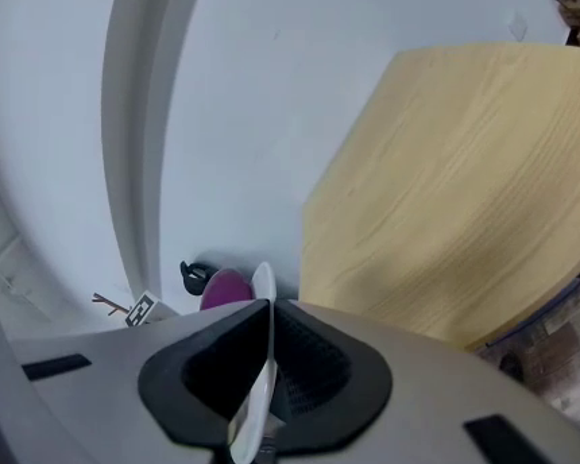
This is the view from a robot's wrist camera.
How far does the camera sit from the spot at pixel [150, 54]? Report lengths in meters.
The spot at pixel [150, 54] lies at roughly 0.420 meters from the camera.

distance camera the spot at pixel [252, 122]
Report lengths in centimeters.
The camera is separated from the spot at pixel [252, 122] by 59.4 centimeters.

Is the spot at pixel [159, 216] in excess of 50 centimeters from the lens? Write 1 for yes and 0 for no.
1

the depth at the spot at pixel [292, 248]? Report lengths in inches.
From the viewpoint of this photo, the spot at pixel [292, 248] is 38.4 inches away.

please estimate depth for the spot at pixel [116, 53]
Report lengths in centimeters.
The distance between the lens and the spot at pixel [116, 53] is 31.5 centimeters.

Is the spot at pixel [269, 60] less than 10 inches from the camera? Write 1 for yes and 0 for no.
0

